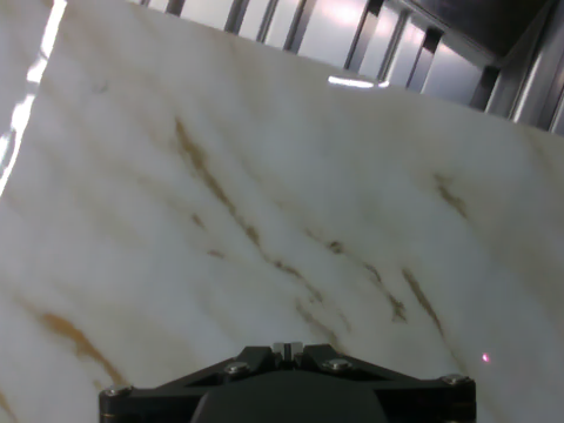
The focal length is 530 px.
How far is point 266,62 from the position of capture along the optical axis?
1.083 feet

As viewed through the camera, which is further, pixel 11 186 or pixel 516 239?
pixel 11 186

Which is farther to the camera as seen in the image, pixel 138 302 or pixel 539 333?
pixel 138 302

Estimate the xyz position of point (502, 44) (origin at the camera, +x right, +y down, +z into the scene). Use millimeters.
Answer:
(125, -95, 299)

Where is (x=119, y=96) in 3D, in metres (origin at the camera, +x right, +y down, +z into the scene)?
(-0.104, -0.073, 0.344)

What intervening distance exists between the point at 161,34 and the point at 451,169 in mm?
200

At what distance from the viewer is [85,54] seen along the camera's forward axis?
0.346m

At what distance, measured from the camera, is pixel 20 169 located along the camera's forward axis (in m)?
0.354

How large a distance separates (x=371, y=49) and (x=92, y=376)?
274 mm

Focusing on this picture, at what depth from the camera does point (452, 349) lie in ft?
1.047

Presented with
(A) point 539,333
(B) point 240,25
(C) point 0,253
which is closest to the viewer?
(A) point 539,333

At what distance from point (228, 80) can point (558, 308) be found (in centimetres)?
24.2

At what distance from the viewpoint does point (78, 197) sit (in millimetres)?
349

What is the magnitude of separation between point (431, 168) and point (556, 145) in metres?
0.072

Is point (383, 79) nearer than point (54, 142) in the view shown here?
Yes

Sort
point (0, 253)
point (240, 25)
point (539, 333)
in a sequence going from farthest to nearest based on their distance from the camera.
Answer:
point (0, 253)
point (240, 25)
point (539, 333)

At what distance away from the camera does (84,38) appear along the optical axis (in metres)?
0.346

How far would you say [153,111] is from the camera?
1.118 ft

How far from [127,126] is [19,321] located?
147 millimetres

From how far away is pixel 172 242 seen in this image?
1.120ft

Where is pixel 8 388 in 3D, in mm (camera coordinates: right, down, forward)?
(-180, 117, 359)

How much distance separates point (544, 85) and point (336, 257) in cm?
16.0

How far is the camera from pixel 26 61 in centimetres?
35.2
